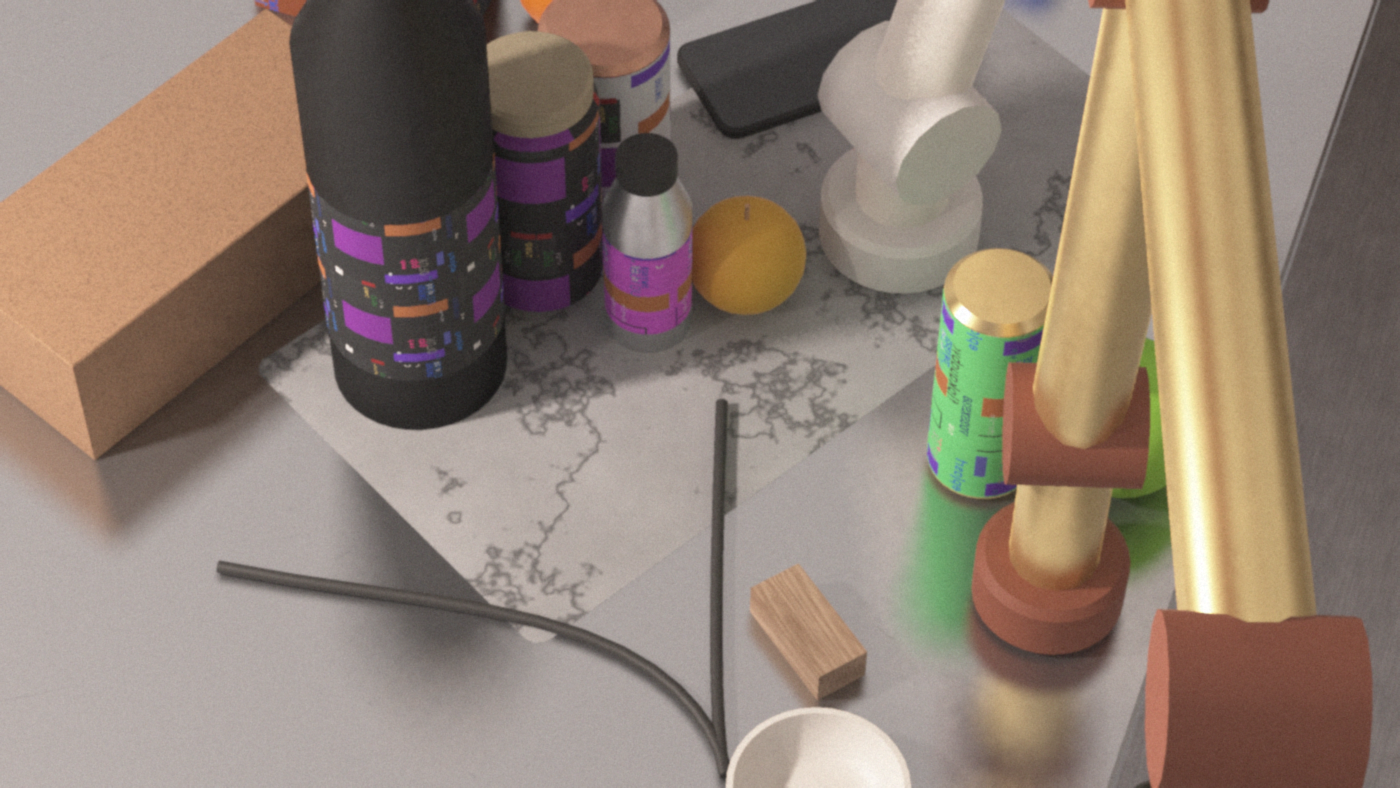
(1) What's the distance from my viewpoint to the box at (158, 242)?
Solution: approximately 154 centimeters
(2) Check whether the distance from the camera to the surface at (514, 725) exceeds 62 centimeters.
Solution: yes
(3) Estimate depth: the jar at (546, 169).
Solution: approximately 152 centimeters
(4) Are the camera and the bottle at (647, 247) separated by more than 66 centimeters?
Solution: yes
(5) Find the distance between the surface at (1016, 167) and the jar at (546, 169).
Solution: approximately 29 centimeters
(6) Given 300 centimeters, is the surface at (663, 159) nearer the camera than that?
Solution: yes
(7) Depth reading at the surface at (756, 283)?
Solution: approximately 158 centimeters
